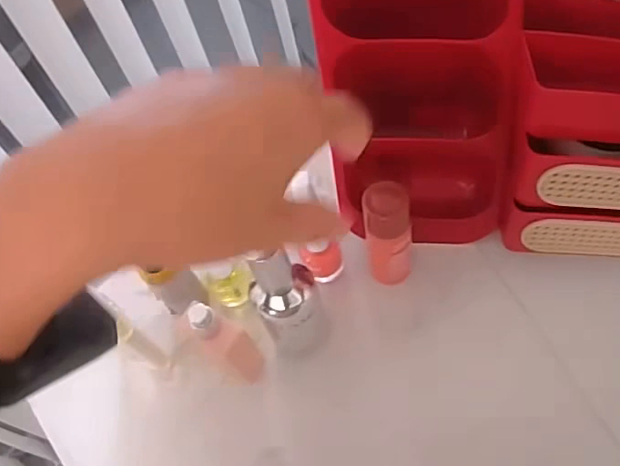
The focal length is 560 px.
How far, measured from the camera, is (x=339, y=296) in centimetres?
43.1

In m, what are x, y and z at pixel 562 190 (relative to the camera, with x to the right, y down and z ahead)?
(0.161, -0.032, 0.331)

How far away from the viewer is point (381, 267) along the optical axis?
1.343ft

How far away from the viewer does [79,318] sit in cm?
21.7

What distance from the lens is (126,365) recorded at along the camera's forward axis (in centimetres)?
42.5

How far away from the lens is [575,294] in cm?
39.6

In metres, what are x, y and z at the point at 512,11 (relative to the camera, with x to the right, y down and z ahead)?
(0.119, -0.134, 0.298)

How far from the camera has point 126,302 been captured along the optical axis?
42.4cm

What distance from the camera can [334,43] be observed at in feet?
1.088

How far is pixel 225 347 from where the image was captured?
361mm

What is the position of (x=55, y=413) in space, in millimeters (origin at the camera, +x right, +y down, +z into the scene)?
(-213, 146, 413)

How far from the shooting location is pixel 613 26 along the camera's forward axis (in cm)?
29.1
